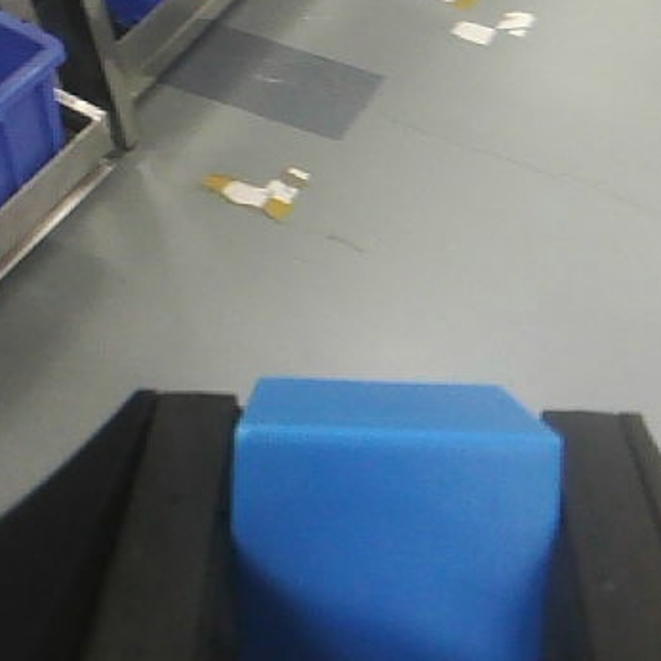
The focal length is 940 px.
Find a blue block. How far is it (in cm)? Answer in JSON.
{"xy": [395, 505], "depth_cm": 9.3}
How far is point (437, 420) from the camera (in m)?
0.099
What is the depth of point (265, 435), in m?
0.091
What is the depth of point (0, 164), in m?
1.088
